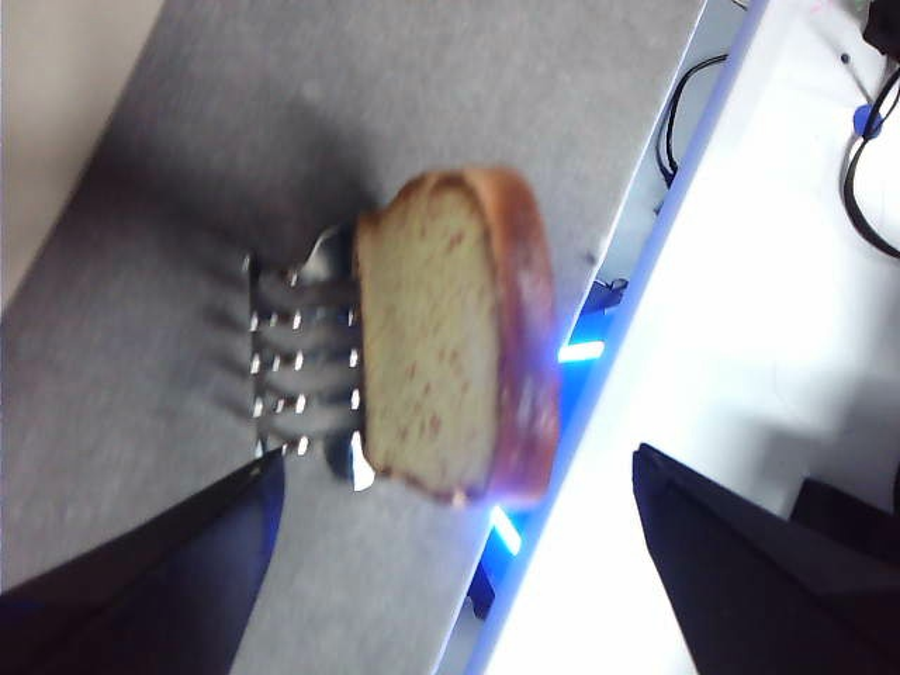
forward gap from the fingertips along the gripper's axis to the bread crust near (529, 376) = 46 millimeters.
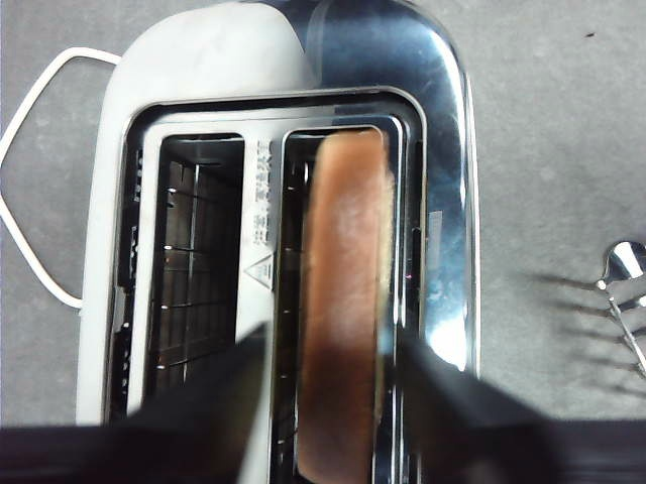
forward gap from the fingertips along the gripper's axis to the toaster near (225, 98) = 82 millimeters.
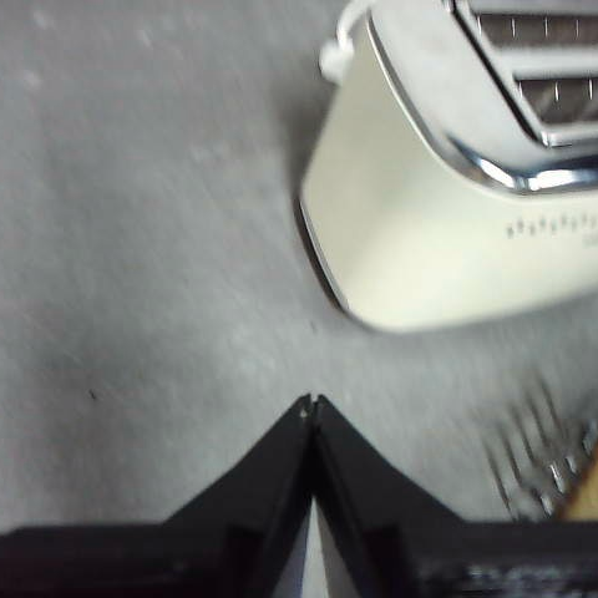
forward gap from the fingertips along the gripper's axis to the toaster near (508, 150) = 156 millimeters.
